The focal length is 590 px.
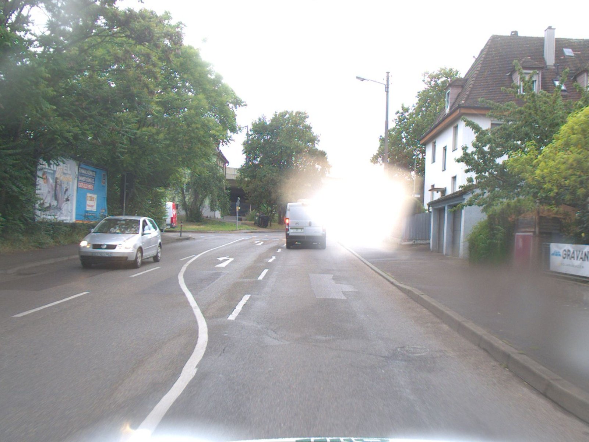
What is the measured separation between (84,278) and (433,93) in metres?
54.0

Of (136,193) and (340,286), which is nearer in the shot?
(340,286)

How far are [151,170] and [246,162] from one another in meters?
44.4

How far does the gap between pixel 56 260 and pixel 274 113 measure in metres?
58.7

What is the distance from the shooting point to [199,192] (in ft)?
205

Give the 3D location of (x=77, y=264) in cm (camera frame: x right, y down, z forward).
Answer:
(-670, 127, 1859)

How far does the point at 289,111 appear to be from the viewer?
252 ft

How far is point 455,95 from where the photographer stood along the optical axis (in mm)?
37447

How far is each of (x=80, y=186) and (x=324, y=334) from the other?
2070cm

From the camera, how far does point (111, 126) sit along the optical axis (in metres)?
24.3

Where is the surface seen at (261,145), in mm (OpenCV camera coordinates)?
(-4135, -9030, 74948)

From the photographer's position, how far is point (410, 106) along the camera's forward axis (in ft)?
216

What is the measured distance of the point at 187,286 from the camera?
1334cm

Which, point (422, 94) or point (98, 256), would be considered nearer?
point (98, 256)

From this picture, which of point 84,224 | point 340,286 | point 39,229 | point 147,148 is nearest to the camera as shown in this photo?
point 340,286

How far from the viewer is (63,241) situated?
916 inches

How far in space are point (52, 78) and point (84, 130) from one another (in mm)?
2398

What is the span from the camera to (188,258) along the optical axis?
21.8 metres

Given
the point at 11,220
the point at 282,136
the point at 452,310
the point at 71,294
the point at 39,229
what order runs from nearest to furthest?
the point at 452,310 < the point at 71,294 < the point at 11,220 < the point at 39,229 < the point at 282,136

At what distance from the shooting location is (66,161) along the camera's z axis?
79.9 feet

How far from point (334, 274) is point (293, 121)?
60.2 meters

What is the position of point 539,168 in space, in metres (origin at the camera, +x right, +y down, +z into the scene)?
(5.38, -1.11, 12.88)

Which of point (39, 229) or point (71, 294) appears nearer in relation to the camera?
point (71, 294)
